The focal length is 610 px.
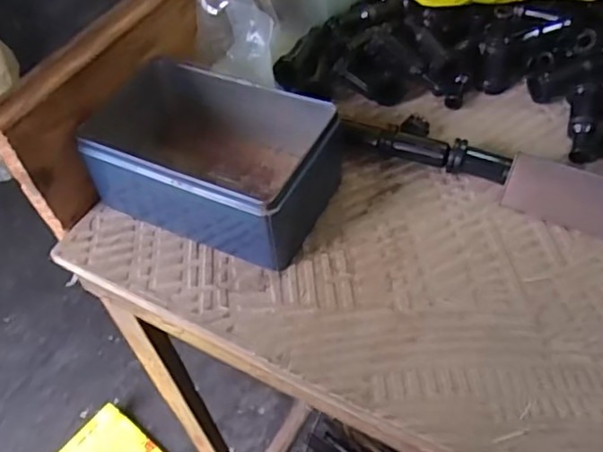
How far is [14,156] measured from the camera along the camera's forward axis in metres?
0.36

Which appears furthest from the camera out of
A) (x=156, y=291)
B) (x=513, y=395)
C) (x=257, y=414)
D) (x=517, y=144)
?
(x=257, y=414)

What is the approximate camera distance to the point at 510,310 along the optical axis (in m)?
0.35

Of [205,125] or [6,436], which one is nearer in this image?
[205,125]

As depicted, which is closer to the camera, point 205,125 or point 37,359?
point 205,125

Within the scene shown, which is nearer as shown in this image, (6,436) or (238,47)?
(238,47)

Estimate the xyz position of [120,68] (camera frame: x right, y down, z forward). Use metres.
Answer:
(-0.122, -0.106, 0.410)

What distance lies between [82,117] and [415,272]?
9.21 inches

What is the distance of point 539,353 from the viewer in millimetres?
332

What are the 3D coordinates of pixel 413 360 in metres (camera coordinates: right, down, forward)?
(0.061, 0.074, 0.335)

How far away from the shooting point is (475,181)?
0.42m

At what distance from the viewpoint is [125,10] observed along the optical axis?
404 mm

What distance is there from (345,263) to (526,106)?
0.661 feet

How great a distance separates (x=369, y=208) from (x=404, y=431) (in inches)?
5.96

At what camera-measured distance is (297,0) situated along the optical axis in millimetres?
515

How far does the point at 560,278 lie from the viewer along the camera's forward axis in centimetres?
36.2

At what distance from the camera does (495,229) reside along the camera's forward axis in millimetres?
388

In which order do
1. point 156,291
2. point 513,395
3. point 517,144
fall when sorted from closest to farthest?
point 513,395 → point 156,291 → point 517,144

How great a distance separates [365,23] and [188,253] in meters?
0.24

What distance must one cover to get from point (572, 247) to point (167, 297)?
25.1 centimetres

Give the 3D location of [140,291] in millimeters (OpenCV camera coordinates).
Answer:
(-100, 41, 380)

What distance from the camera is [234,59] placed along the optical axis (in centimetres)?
45.8

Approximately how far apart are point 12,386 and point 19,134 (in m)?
1.03
